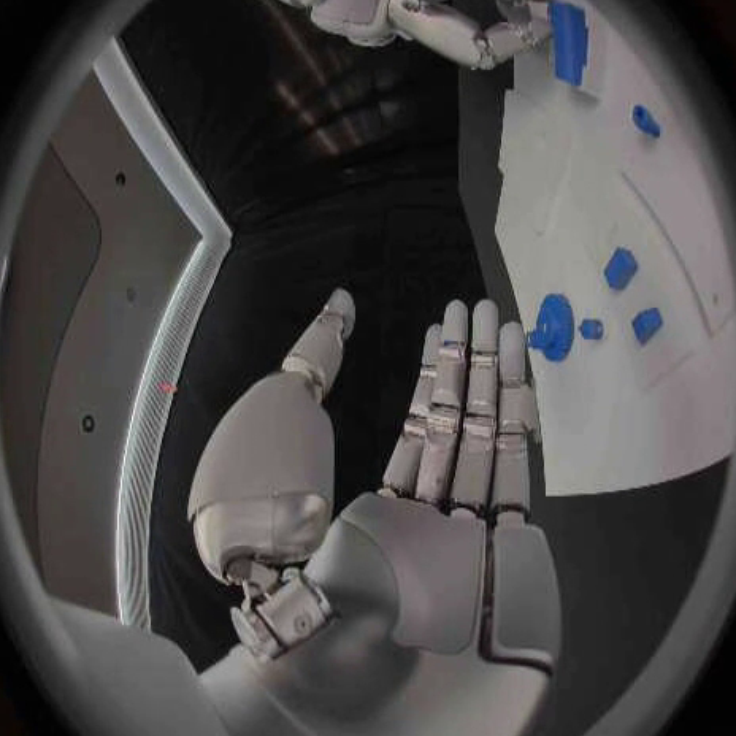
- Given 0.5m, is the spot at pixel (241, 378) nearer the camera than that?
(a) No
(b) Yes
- (a)
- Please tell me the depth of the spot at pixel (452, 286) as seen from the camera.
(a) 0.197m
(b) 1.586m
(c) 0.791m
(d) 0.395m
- (c)
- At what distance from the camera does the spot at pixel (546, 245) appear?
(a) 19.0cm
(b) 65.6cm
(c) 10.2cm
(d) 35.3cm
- (a)
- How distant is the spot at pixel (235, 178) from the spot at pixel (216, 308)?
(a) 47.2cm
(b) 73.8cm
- (b)
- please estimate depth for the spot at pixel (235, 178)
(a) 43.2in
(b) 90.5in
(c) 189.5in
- (a)
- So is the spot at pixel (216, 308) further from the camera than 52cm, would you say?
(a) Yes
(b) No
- (a)
